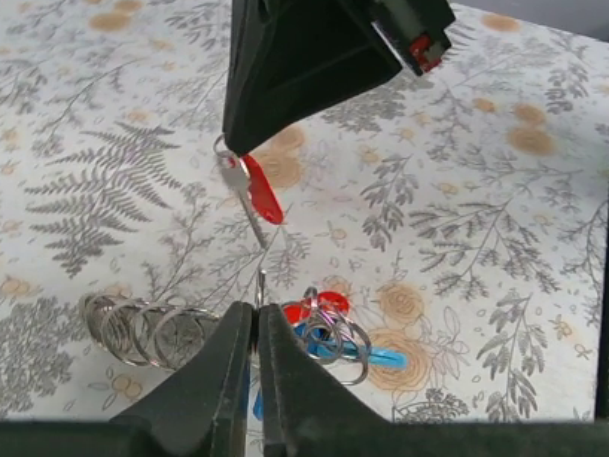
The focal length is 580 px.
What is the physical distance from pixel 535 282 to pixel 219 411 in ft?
1.101

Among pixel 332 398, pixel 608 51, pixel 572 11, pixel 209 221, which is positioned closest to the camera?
pixel 332 398

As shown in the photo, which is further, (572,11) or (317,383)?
(572,11)

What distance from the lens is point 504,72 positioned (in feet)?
1.855

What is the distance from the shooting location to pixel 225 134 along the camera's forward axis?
0.251 metres

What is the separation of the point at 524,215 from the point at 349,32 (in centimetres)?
25.9

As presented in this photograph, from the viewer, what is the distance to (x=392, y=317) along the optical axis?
342 millimetres

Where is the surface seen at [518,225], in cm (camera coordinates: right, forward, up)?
(14.9, 41.3, 0.2)

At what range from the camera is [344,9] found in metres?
0.197

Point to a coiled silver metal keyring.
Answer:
[145, 328]

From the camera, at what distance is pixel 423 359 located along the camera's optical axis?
1.064 feet

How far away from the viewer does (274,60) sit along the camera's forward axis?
214mm

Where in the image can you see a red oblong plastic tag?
[259,189]

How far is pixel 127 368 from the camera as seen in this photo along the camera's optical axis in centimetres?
29.7

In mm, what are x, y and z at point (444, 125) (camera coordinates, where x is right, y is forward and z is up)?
(115, 490, 85)

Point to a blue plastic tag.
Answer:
(375,358)

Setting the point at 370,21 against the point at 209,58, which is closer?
the point at 370,21

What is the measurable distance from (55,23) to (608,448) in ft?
2.006

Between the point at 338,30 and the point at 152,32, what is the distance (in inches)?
15.45

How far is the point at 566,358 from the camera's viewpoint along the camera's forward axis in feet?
1.104
